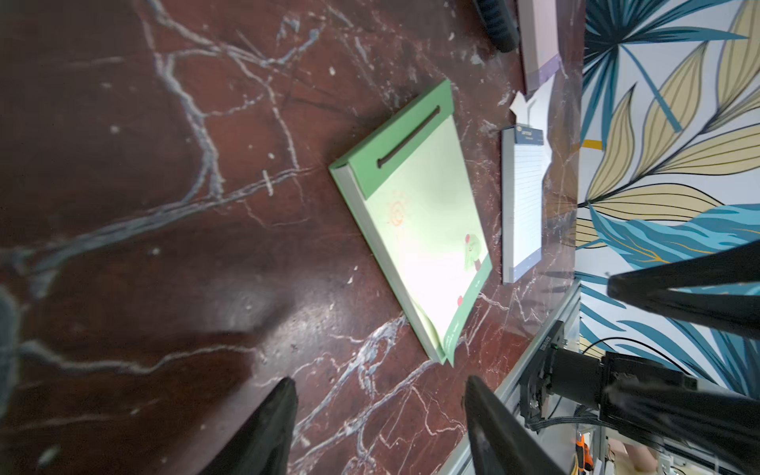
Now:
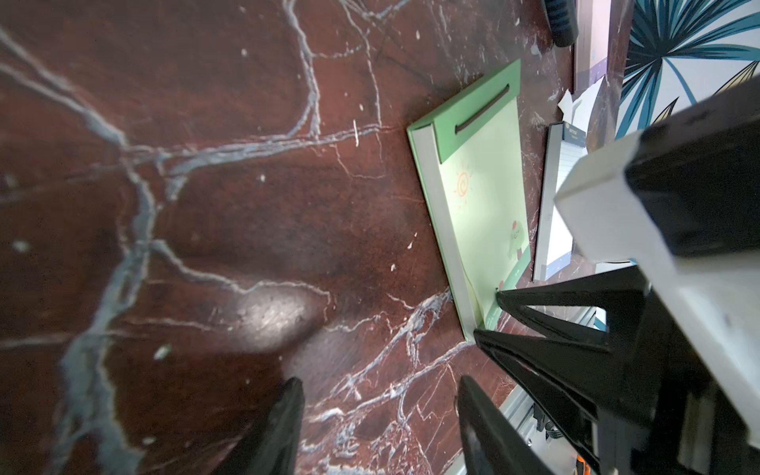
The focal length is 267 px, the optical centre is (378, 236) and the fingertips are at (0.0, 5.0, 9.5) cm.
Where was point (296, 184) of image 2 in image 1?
[199, 248]
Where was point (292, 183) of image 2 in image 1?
[194, 248]
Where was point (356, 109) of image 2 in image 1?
[266, 158]
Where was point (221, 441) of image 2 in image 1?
out of view
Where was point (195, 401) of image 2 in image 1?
out of view
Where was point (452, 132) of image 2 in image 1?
[374, 167]
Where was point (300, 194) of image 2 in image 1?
[206, 258]
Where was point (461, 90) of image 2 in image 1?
[388, 118]
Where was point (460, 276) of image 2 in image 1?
[409, 302]
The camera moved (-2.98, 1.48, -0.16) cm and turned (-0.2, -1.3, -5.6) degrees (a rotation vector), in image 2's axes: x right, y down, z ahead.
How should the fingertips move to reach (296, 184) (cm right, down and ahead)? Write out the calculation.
Match in image 1: (199, 248)
Lens distortion: small
With the camera's turn undone = (199, 248) rotated by (0.2, 1.3, 5.6) degrees = (207, 230)
Disparity in x = 207 − 296 = -89 px
Pixels from centre = 207 − 378 = -171 px
Depth = (focal length × move right − pixels from centre × move ahead) ÷ disparity = (267 × (-2.98) − (-171) × (-0.16)) ÷ (-89) = (-795.66 − 27.36) ÷ (-89) = -823.02 ÷ (-89) = 9.2 cm
Right of the camera = (x − centre x) × depth ÷ focal length = (296 − 378) × 9.2 ÷ 267 = -2.8 cm
Down from the camera = (y − centre y) × depth ÷ focal length = (184 − 236) × 9.2 ÷ 267 = -1.8 cm
Offset = (right, down, depth) − fingertips = (-2.8, -1.8, 9.2) − (0.0, 5.0, 9.5) = (-2.8, -6.8, -0.3) cm
Between the fingers? no
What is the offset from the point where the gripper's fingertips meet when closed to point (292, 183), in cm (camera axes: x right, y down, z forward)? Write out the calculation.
Match in image 1: (194, 248)
Lens distortion: small
With the camera's turn undone = (194, 248) rotated by (0.2, 1.3, 5.6) degrees = (203, 229)
Disparity in x = 203 − 292 = -89 px
Pixels from centre = 203 − 378 = -175 px
Depth = (focal length × move right − pixels from centre × move ahead) ÷ disparity = (267 × (-2.98) − (-175) × (-0.16)) ÷ (-89) = (-795.66 − 28) ÷ (-89) = -823.66 ÷ (-89) = 9.3 cm
Right of the camera = (x − centre x) × depth ÷ focal length = (292 − 378) × 9.3 ÷ 267 = -3.0 cm
Down from the camera = (y − centre y) × depth ÷ focal length = (183 − 236) × 9.3 ÷ 267 = -1.8 cm
Offset = (right, down, depth) − fingertips = (-3.0, -1.8, 9.3) − (0.0, 5.0, 9.5) = (-3.0, -6.8, -0.2) cm
Between the fingers? no
